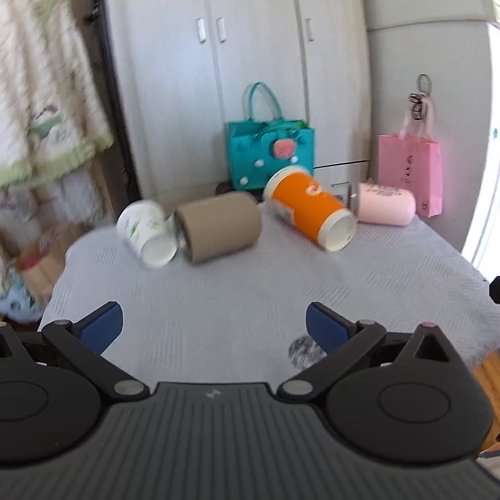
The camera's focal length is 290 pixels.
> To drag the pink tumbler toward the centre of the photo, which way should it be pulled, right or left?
left
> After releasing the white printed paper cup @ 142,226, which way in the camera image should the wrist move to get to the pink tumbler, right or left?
right
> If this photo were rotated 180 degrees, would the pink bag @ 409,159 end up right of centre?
no
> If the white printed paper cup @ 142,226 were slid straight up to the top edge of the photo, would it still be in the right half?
no
